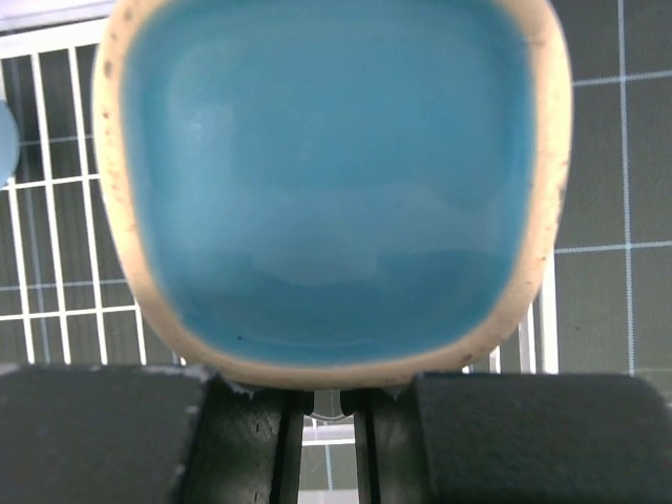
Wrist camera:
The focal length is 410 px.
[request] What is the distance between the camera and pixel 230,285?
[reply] 0.068 metres
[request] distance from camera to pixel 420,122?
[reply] 0.064 metres
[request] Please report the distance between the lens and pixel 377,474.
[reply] 0.061 metres
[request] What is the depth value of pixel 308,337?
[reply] 0.068 metres
